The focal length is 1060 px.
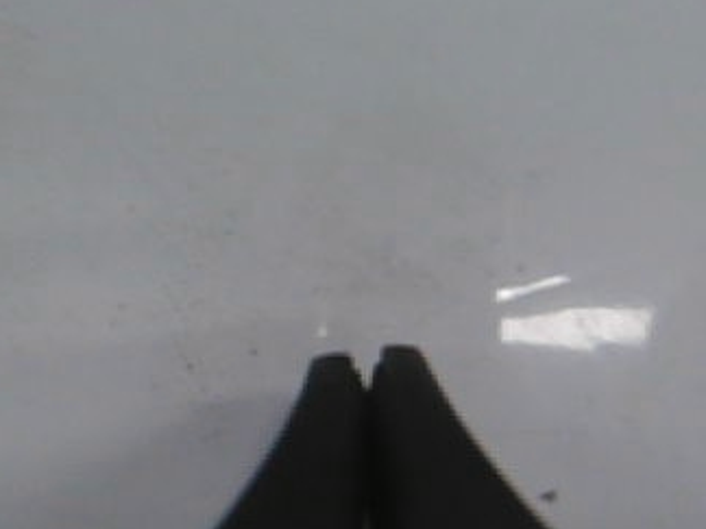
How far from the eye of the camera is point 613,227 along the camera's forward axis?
0.15 m

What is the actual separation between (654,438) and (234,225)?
0.208 ft

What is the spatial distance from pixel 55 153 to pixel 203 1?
0.096 feet

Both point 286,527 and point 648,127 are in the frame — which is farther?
point 648,127

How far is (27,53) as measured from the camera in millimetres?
146

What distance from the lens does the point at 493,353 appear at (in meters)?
0.15

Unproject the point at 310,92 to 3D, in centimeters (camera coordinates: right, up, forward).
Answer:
(-0.6, 2.4, 14.6)

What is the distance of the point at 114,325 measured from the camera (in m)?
0.15

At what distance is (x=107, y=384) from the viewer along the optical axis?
0.485 ft

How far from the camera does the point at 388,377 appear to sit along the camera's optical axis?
10.7 cm

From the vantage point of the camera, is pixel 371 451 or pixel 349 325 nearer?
pixel 371 451

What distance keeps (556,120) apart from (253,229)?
44 mm

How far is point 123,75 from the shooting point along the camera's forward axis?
0.480 feet

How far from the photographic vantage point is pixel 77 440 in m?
0.15

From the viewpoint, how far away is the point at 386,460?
0.300 ft

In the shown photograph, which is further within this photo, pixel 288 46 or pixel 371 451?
pixel 288 46

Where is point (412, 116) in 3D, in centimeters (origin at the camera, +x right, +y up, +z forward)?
(0.8, 2.0, 14.6)

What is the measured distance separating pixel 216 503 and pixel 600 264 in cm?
6.0

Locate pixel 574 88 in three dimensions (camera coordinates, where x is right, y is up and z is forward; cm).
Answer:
(3.1, 2.4, 14.6)
